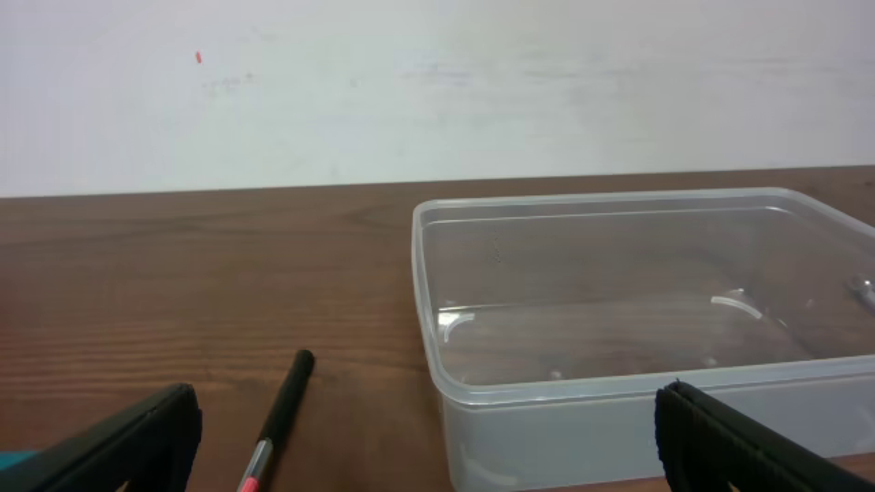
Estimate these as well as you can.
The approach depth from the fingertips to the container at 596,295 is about 265 mm.
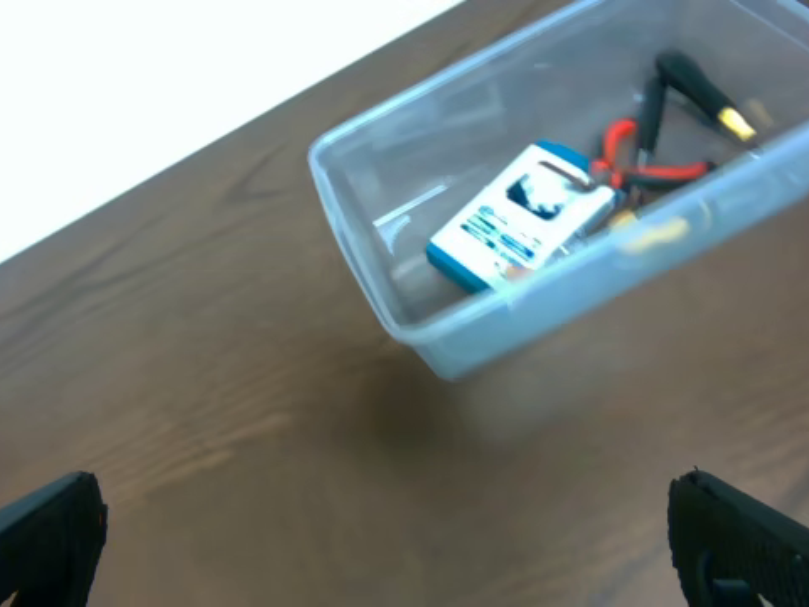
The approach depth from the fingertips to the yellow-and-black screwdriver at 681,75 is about 387 mm.
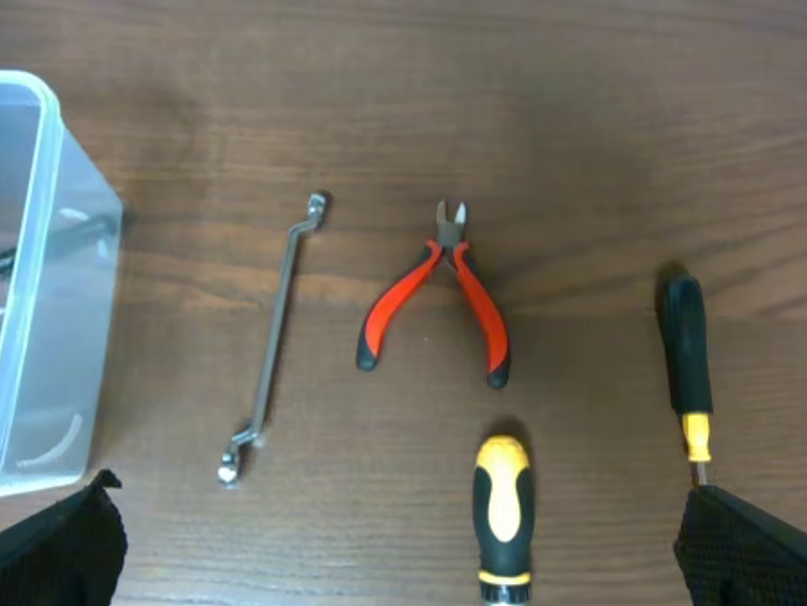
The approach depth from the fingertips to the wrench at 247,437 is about 177 mm.
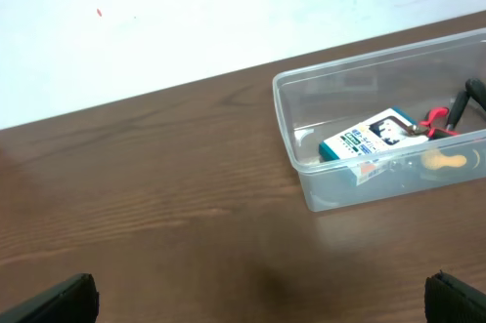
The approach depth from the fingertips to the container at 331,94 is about 403 mm.
